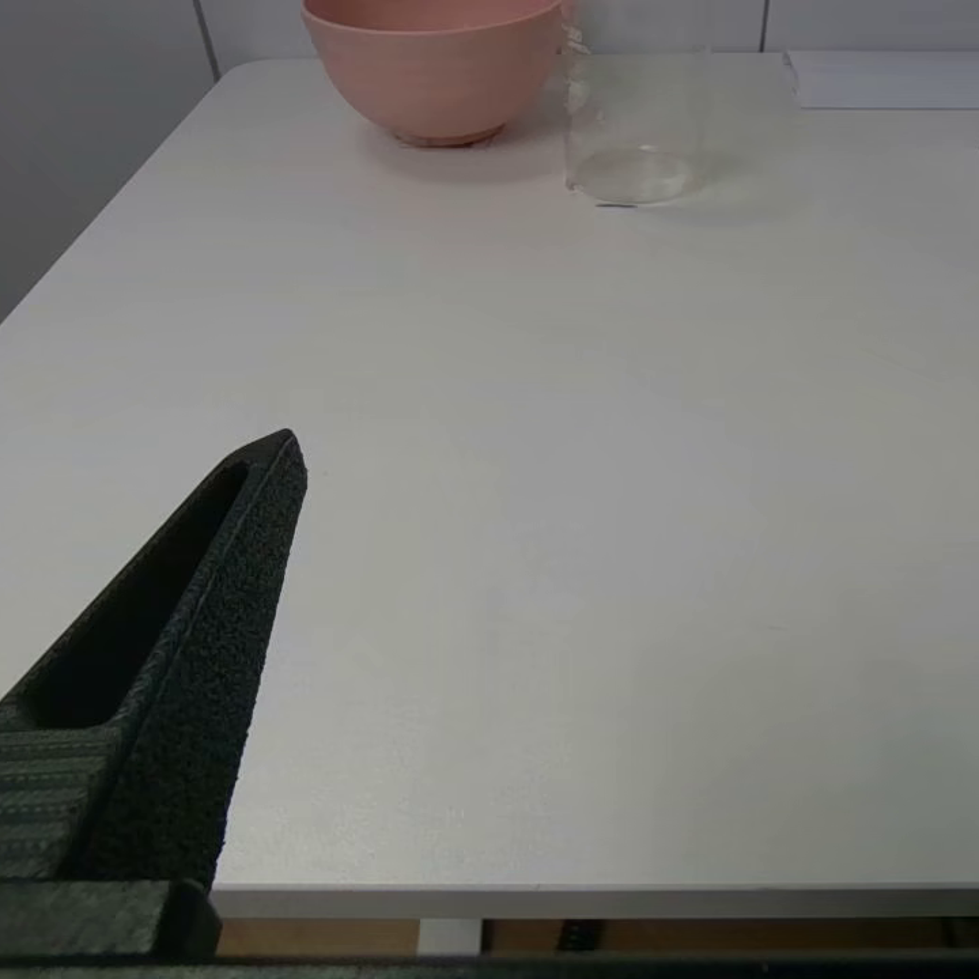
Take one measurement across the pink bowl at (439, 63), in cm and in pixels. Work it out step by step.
Physical span ≈ 12.2 cm
Edge pixels: (328, 73), (548, 73)
Span in pixels = 548 - 328 = 220 px
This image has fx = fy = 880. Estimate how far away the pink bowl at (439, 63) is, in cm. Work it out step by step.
Distance from the camera = focal length · physical span / span in pixels = 880 · 12.2 / 220 = 48.8 cm
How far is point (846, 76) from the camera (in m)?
0.565
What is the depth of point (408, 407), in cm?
33.9
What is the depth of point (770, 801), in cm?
22.4
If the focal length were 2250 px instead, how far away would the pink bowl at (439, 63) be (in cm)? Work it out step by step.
Distance from the camera = focal length · physical span / span in pixels = 2250 · 12.2 / 220 = 124.8 cm
